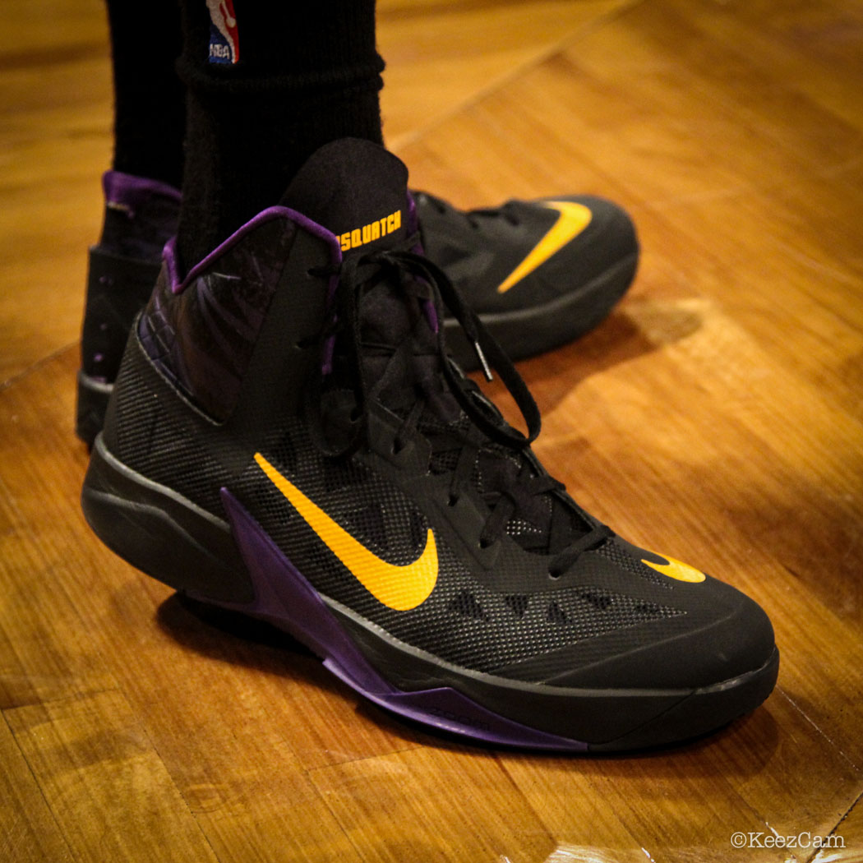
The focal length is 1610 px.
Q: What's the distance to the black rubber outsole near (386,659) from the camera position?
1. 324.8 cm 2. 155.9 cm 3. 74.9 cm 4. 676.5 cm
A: 3
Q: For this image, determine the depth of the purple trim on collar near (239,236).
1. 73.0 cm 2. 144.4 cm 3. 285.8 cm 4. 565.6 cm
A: 1
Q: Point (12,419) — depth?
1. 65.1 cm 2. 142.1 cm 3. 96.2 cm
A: 3
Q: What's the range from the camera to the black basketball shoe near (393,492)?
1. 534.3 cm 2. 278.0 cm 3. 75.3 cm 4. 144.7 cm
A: 3
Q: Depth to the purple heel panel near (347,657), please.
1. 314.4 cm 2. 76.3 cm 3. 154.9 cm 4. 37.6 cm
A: 2
